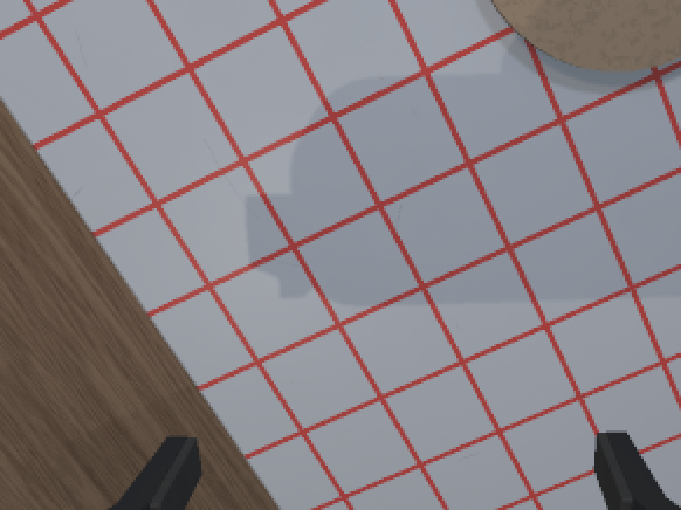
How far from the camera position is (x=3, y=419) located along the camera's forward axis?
1.22 meters

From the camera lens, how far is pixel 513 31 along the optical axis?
169mm

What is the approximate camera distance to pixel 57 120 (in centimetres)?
19.7

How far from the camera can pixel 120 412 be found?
3.891 feet

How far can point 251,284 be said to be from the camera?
0.21 m
